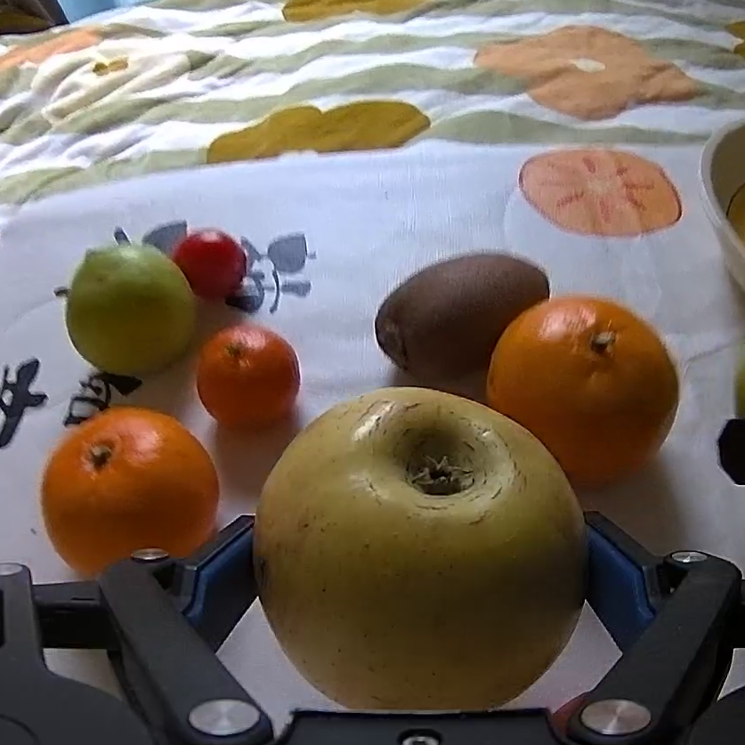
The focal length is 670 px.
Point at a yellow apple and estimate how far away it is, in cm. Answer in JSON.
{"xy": [417, 550], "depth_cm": 10.3}
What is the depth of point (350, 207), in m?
0.317
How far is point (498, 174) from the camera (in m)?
0.331
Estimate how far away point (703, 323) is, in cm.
25.8
